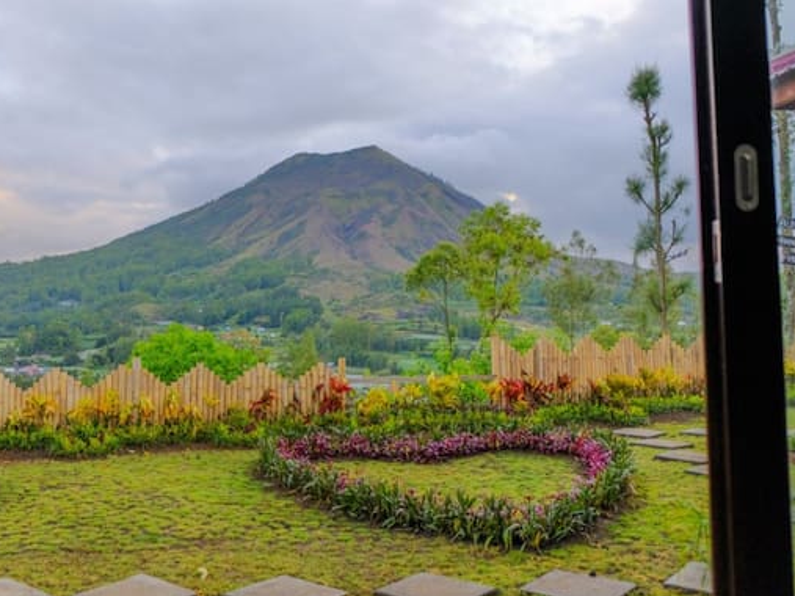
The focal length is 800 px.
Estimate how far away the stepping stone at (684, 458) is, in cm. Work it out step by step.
Endpoints: (654, 455), (707, 462)
Real span ≈ 34.5 cm
Apparent span = √((707 − 654)² + (462 − 455)²) = 53 px
Distance = focal length × real span / apparent span = 800 × 34.5 / 53 = 520.8 cm
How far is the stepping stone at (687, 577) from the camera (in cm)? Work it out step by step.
Endpoints: (663, 582), (712, 588)
Real span ≈ 17.1 cm
Apparent span = √((712 − 663)² + (588 − 582)²) = 49 px
Distance = focal length × real span / apparent span = 800 × 17.1 / 49 = 279.2 cm
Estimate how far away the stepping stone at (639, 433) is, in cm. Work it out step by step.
Endpoints: (613, 432), (664, 433)
Real span ≈ 39.8 cm
Apparent span = √((664 − 613)² + (433 − 432)²) = 51 px
Distance = focal length × real span / apparent span = 800 × 39.8 / 51 = 624.3 cm
